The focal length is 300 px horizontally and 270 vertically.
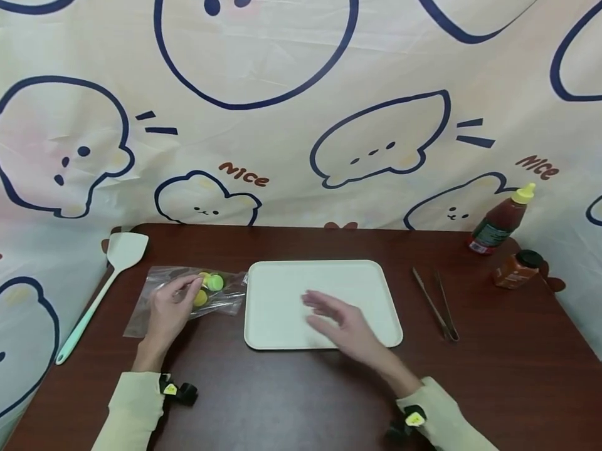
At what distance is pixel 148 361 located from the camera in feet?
1.480

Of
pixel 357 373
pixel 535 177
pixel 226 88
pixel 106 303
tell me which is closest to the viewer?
pixel 226 88

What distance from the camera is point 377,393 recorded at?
51.9cm

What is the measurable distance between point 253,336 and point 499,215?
23.47 inches

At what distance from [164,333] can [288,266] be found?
29.1 centimetres

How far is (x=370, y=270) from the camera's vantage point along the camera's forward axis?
679 mm

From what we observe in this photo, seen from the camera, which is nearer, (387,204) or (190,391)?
(190,391)

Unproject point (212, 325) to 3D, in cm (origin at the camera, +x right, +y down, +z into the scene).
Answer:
(-17.4, 21.8, 57.6)

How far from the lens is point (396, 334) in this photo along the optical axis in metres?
0.587

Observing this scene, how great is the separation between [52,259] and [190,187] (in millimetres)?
289

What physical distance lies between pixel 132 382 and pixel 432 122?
0.710m

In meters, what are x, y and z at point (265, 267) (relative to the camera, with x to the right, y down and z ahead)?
(-0.081, 0.105, 0.667)

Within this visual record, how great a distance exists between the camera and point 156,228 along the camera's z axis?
31.06 inches

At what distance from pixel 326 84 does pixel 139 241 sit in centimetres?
53.6

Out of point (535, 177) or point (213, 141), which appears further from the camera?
point (535, 177)

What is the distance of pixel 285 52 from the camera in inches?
16.66

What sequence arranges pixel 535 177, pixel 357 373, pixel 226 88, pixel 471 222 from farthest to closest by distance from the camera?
1. pixel 471 222
2. pixel 535 177
3. pixel 357 373
4. pixel 226 88

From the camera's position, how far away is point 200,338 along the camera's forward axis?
0.556 metres

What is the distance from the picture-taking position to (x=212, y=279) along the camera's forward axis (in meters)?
0.612

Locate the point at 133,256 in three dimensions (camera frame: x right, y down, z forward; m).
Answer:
(-0.379, 0.077, 0.654)

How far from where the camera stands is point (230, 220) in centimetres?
76.7

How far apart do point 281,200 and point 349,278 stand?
24.6 cm
